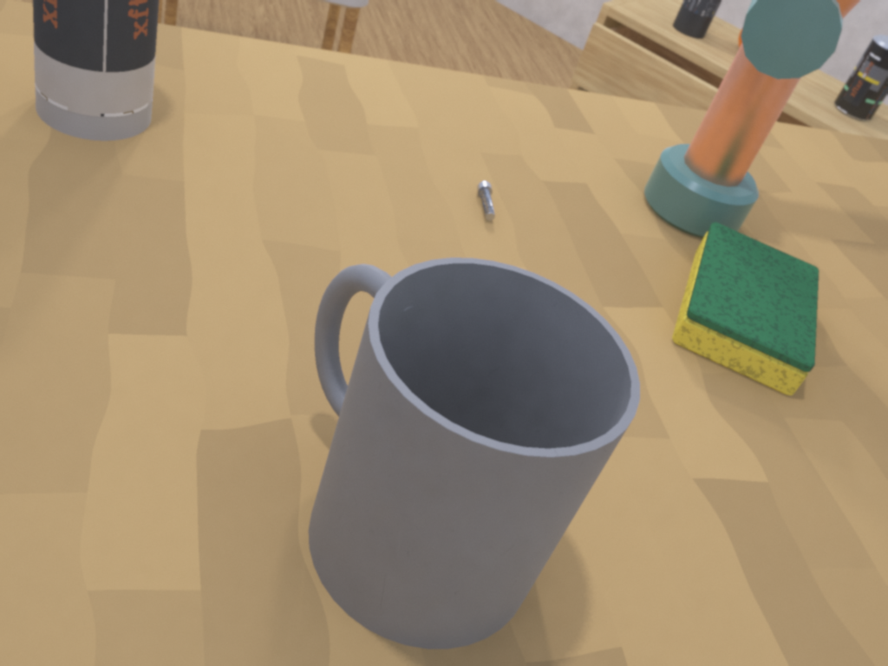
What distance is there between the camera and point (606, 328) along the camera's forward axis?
0.982 ft

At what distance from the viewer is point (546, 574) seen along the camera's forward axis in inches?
13.77

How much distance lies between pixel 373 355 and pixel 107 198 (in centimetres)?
25.4

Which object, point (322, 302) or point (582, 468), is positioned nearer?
point (582, 468)

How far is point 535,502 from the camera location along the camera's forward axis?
0.262 m

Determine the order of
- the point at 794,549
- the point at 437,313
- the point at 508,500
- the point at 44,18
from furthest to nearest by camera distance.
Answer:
the point at 44,18 > the point at 794,549 > the point at 437,313 > the point at 508,500

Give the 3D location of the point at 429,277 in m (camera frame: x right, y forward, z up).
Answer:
(-0.005, 0.302, 0.019)

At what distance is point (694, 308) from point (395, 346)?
220 mm

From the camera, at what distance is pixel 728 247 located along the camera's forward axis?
53.7cm

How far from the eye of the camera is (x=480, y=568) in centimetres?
28.1

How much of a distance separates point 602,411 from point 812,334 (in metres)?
0.243

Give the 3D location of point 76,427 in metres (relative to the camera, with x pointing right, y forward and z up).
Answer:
(-0.142, 0.341, -0.037)

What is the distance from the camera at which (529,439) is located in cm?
34.4

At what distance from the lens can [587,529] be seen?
37.3 centimetres

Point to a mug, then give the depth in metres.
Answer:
[437, 488], 0.259 metres

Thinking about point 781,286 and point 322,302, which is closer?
point 322,302

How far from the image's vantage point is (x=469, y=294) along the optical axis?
0.316 meters

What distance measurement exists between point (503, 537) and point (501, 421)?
85 millimetres
